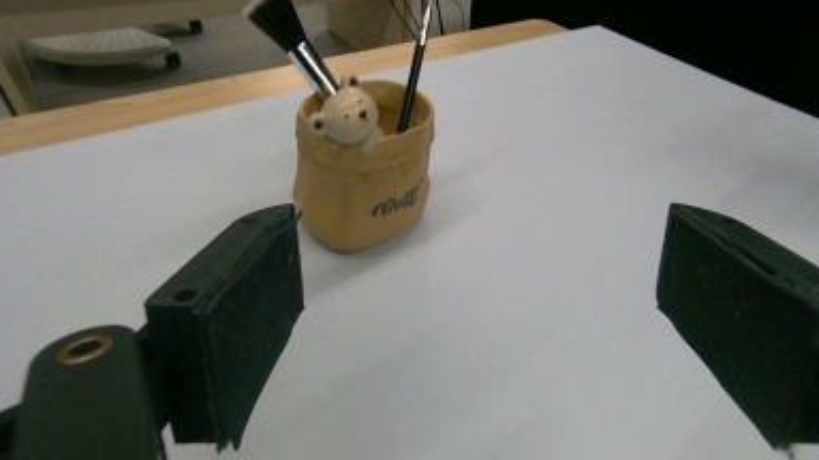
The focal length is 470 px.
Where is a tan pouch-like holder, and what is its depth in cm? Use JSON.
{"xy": [366, 165], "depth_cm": 24.3}
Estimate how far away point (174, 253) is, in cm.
26.8
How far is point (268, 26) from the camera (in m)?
0.231
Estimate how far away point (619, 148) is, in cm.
40.8
